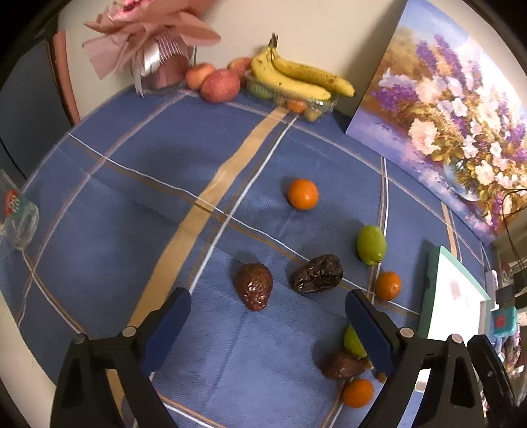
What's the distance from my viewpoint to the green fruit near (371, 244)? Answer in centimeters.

roughly 21.3 cm

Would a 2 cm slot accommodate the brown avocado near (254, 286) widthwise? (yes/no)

no

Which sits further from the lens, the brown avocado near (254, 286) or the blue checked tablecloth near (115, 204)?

the blue checked tablecloth

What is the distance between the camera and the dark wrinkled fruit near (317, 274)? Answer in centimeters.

roughly 19.2 cm

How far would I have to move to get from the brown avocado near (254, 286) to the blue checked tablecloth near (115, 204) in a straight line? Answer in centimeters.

roughly 19.7 cm

